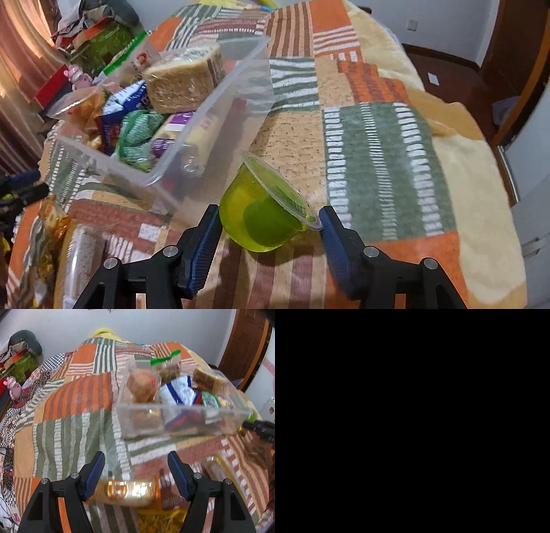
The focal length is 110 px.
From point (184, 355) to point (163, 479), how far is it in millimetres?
632

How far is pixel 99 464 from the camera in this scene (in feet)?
0.309

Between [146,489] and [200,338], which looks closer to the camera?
[146,489]

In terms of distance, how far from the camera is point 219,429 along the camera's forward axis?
18.6 centimetres

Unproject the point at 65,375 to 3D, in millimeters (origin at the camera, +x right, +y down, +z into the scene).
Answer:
(-306, -195, 383)

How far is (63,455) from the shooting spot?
171mm

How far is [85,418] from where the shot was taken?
205 millimetres

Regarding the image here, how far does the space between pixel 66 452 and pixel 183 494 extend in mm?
197

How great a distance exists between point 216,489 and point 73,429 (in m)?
0.229

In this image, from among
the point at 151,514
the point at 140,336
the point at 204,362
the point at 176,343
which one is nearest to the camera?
the point at 151,514

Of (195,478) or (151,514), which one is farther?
(151,514)

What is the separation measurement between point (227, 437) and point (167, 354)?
550mm

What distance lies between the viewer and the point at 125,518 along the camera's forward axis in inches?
4.55

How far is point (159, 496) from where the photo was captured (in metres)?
0.123

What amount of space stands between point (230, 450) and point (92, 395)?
31.3 centimetres

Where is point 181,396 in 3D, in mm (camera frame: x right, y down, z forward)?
(73, -42, 178)

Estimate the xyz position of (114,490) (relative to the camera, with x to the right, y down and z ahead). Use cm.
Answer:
(-2.9, 8.9, 12.3)

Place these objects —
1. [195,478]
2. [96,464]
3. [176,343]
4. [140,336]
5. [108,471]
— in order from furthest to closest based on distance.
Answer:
[140,336], [176,343], [108,471], [96,464], [195,478]

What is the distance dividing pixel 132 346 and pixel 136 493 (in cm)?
73.7

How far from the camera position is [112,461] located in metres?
0.173

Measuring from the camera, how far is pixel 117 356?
0.451 metres

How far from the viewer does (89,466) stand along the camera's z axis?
0.272ft

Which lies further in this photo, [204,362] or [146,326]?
[146,326]
